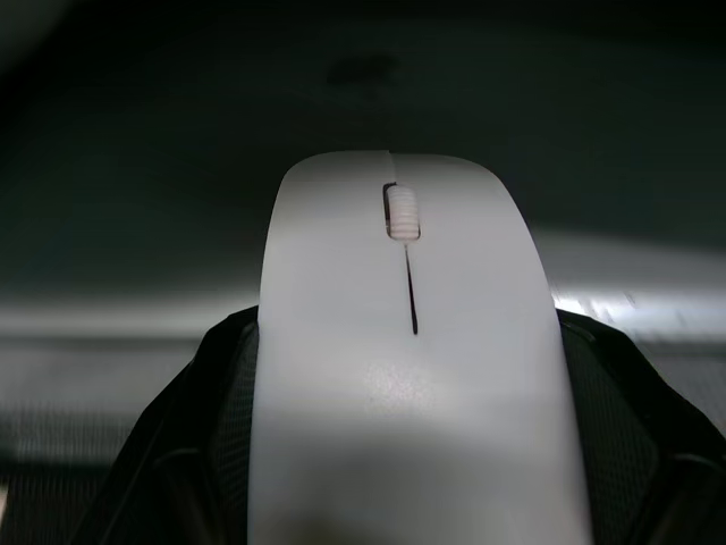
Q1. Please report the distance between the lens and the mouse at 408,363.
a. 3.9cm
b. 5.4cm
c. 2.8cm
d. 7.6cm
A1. d

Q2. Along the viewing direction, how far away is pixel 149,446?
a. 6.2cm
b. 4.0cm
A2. a

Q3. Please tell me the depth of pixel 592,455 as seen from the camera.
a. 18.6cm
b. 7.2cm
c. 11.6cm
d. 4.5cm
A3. b

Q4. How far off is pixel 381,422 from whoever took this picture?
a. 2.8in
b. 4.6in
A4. a

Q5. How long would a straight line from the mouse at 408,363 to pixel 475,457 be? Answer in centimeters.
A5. 1.8cm.

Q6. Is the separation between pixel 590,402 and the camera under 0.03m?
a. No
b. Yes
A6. a

